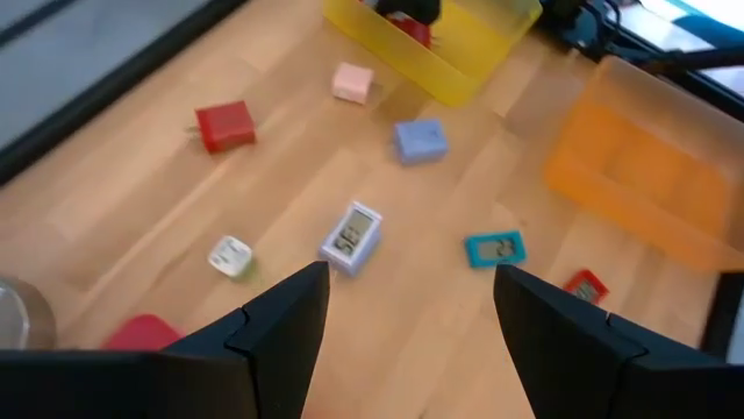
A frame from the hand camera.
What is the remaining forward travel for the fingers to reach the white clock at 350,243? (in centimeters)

24.3 cm along the approach axis.

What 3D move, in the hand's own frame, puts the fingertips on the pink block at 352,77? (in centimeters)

Measured from the fingertips in the end effector's frame, the pink block at 352,77 lies 4.0 cm to the left, 5.5 cm up and 39.6 cm forward.

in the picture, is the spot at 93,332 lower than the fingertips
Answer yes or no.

Yes.

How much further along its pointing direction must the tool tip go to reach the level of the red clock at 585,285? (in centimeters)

27.0 cm or so.

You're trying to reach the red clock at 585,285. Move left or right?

That's right.

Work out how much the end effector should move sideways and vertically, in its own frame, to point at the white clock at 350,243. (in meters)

Shift 0.036 m to the left and 0.100 m down.

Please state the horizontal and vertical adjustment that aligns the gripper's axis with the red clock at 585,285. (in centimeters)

To line the gripper up with the red clock at 585,285 in its own frame, it should move 22.4 cm to the right and 16.4 cm down.

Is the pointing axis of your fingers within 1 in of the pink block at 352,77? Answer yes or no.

No

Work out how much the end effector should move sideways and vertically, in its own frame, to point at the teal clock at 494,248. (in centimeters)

The sideways and vertical offset from the gripper's axis to the teal clock at 494,248 is 12.2 cm to the right and 12.5 cm down.

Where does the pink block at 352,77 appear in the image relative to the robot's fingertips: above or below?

The pink block at 352,77 appears above the robot's fingertips in the image.

